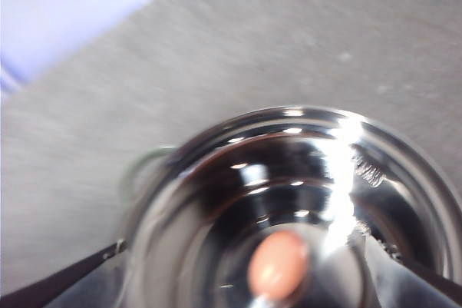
The gripper's remaining advance to be level with the shiny pot near [430, 177] is 98 mm.
The gripper's remaining advance to be level with the pinkish egg near [278, 266] is 113 mm.
To center the pinkish egg near [278, 266] on the tool axis, the gripper moves 22 mm to the right and 85 mm down.
To bring the tool in line with the shiny pot near [430, 177], nudge it right.
